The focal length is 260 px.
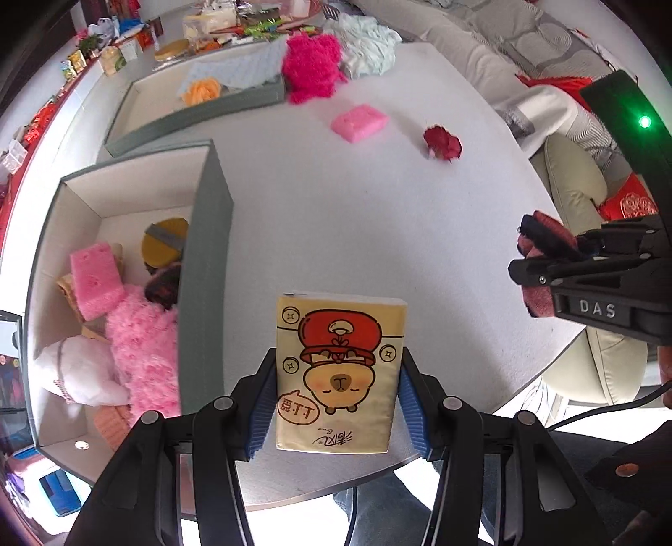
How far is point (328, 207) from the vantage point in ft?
0.882

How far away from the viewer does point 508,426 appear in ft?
0.206

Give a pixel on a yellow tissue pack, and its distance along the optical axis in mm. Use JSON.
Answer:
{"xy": [339, 372], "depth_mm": 98}

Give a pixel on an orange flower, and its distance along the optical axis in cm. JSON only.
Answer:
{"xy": [203, 90], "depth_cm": 24.9}

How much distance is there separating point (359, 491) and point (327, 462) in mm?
239

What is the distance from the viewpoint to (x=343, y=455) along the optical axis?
0.686 ft

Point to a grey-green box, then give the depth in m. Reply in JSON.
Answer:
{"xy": [206, 260], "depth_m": 0.177}

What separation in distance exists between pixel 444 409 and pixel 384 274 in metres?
0.195

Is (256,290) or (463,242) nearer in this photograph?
(256,290)

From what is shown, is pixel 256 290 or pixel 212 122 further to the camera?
pixel 212 122

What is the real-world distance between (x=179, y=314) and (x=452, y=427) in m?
0.146

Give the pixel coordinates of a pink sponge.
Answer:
(94, 279)

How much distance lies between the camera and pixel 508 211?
31.2cm

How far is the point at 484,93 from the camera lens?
0.733 m

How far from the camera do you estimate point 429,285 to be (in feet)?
0.866

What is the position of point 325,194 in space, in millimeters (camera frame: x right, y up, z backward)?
(-14, 102, -272)

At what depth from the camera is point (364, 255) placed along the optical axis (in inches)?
10.27

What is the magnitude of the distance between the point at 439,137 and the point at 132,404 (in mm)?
423

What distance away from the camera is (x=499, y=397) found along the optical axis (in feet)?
0.800

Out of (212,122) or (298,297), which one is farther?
(212,122)

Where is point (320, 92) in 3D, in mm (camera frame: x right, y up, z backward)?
(-26, 289, -306)
